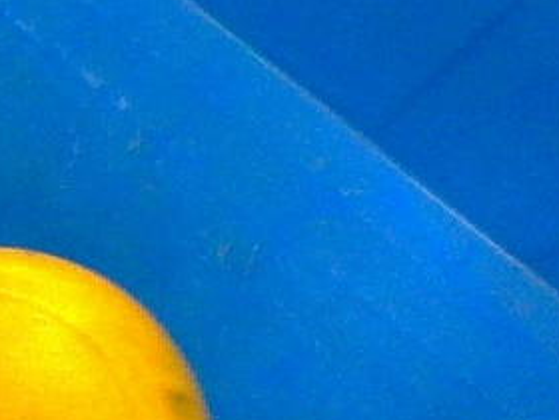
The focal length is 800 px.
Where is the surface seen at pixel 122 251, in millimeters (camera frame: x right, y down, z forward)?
(-45, 11, 229)

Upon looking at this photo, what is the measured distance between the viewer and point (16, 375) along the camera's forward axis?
0.210 feet

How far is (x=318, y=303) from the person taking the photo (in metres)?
0.243

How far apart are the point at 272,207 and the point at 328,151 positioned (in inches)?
1.10

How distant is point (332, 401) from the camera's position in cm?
23.6

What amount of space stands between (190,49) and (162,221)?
58 mm

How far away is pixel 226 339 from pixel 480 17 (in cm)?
11.1

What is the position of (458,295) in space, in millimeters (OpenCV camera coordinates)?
(55, 26, 259)

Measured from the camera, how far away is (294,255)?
24.5 centimetres

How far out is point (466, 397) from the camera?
249 mm

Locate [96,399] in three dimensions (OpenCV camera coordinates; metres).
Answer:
(-0.015, 0.015, 0.064)

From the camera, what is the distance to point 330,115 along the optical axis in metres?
0.262

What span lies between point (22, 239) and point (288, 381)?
0.085 m

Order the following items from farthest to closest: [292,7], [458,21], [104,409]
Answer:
[292,7] > [458,21] > [104,409]

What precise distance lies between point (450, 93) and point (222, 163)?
0.070 m

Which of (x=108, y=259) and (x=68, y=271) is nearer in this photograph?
(x=68, y=271)

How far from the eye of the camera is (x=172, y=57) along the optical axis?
0.251m

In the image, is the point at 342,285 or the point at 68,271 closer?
the point at 68,271

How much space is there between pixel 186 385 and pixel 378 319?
18.4cm

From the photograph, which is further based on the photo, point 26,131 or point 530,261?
point 530,261

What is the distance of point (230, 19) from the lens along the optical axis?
0.255 m

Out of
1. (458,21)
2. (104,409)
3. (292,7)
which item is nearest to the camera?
(104,409)

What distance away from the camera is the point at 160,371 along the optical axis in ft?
0.219
